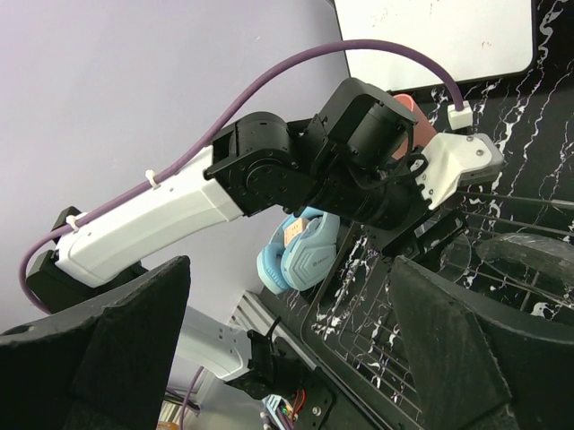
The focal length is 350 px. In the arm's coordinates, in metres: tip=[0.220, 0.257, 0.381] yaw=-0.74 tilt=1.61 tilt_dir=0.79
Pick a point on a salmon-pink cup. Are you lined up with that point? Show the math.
Salmon-pink cup: at (425, 132)
Spot straight below the gripper: right of the image
Gap right in the image ≈ 0.005 m (measured parallel to the ground, though from here the point appears left of the landing spot)
Gap up in the image ≈ 0.361 m
Image right, in the arm's axes = (cos(yaw), sin(yaw)) = (cos(-0.74), sin(-0.74)) = (0.738, -0.674)
Image up, in the arm's axes = (-sin(yaw), cos(yaw)) = (0.674, 0.738)
Move = gap right · image right + gap up · image up = 0.005 · (0.738, -0.674) + 0.361 · (0.674, 0.738) = (0.247, 0.263) m
Goal = tip + move = (0.220, 0.257) + (0.247, 0.263) = (0.467, 0.520) m
Distance to move = √(0.247² + 0.263²) = 0.361 m
Lined up (within 0.02 m)? 0.361 ≥ 0.02, so no
